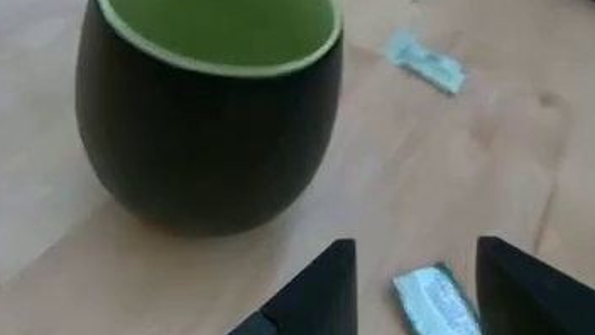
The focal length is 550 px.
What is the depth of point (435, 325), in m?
0.252
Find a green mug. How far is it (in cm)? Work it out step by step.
Position in the image: (217, 146)
Opposite edges: (78, 65), (336, 102)
Size in pixels = √((336 - 78)² + (102 - 65)²) = 261 px
True size ≈ 9.1 cm
Depth = focal length × true size / size in pixels = 550 × 9.1 / 261 = 19.2 cm
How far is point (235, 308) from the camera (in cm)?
23.1
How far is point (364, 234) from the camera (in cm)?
27.8
